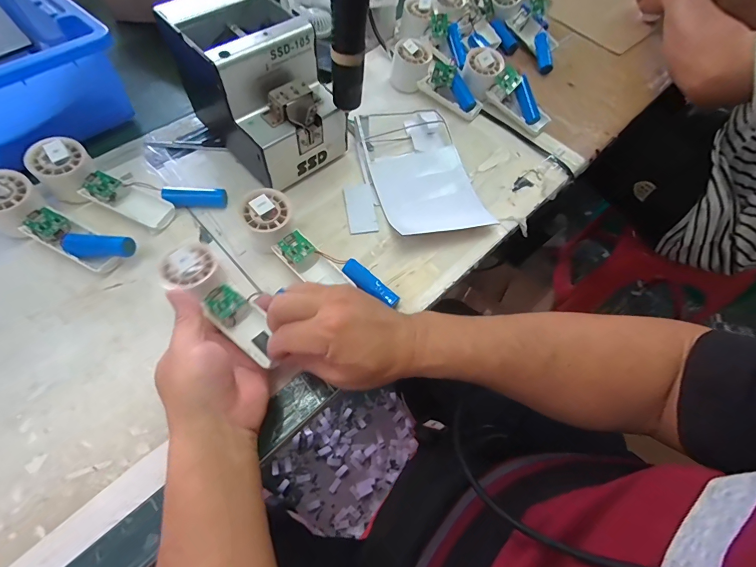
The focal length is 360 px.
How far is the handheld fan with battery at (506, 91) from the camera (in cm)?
54.6
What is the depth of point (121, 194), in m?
0.41
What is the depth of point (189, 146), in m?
0.50
